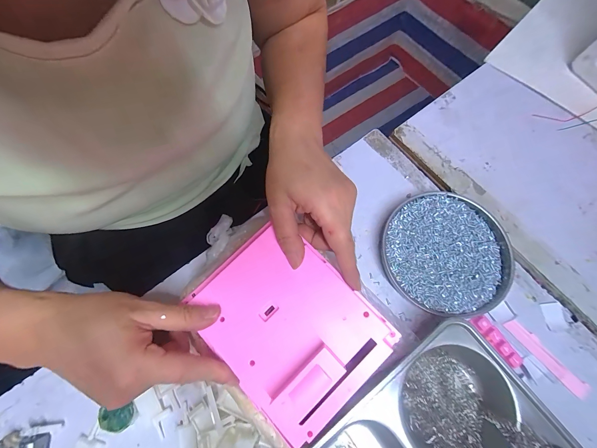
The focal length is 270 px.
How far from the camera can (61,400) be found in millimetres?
264

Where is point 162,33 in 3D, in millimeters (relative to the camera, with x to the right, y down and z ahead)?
(-89, -124, 173)

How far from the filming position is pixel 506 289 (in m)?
0.276

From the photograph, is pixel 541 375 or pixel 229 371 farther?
pixel 541 375

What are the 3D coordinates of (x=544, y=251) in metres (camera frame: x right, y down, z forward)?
(0.279, 0.031, 0.300)

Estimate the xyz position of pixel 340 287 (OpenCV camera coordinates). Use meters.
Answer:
(0.037, 0.056, 0.231)

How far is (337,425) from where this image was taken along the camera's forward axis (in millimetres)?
237

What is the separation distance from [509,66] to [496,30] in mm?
641

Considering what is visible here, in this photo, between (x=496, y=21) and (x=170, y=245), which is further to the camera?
(x=496, y=21)

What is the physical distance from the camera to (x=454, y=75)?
101.5cm

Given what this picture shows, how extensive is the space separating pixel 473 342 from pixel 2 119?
0.372m

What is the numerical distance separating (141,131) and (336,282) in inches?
7.47

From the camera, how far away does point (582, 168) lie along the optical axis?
32.8cm

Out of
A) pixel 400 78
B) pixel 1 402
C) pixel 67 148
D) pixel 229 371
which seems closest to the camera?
pixel 67 148

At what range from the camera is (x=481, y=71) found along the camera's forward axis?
1.271 feet

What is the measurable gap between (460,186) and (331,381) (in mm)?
268

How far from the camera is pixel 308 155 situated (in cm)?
24.0

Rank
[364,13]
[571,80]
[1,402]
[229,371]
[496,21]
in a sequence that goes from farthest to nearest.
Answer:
[364,13]
[496,21]
[571,80]
[1,402]
[229,371]

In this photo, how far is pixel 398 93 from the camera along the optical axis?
50.41 inches

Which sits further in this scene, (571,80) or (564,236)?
(571,80)

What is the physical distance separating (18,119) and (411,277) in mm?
330

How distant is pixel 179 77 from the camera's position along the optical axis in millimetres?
191

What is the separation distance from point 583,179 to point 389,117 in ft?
3.666
